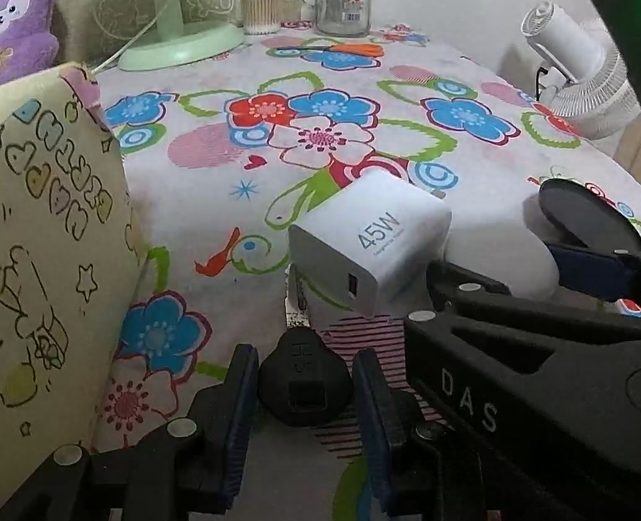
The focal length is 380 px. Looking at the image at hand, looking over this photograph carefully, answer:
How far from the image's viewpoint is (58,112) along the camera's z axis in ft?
0.298

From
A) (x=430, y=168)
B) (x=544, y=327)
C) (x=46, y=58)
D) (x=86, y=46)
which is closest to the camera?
(x=544, y=327)

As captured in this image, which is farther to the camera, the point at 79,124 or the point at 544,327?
the point at 79,124

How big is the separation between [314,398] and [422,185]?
0.144 metres

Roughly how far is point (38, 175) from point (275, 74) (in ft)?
1.001

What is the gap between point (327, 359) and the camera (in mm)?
126

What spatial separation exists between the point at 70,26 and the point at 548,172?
65.8cm

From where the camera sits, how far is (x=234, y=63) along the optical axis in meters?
0.371

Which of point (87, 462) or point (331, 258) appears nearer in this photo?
point (87, 462)

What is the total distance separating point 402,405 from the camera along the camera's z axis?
89 mm

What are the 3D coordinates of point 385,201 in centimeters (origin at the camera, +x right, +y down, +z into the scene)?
(2.8, -2.5, 16.0)

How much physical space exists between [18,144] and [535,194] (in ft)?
0.844

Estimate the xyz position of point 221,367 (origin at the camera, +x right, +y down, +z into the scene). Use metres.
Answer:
(-0.036, 0.040, 0.135)

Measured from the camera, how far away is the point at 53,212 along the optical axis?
9.2 cm

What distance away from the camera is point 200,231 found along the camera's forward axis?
185mm

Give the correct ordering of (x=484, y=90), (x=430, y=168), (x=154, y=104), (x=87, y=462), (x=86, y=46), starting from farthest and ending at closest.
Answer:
1. (x=86, y=46)
2. (x=484, y=90)
3. (x=154, y=104)
4. (x=430, y=168)
5. (x=87, y=462)

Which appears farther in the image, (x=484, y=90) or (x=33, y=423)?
(x=484, y=90)

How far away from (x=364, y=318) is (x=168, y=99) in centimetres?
28.1

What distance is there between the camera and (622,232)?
16.1 centimetres

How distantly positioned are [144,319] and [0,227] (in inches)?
3.42

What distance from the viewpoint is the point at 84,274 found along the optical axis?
0.110m

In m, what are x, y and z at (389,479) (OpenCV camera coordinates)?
(0.014, 0.044, 0.066)

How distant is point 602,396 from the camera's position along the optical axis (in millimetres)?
46
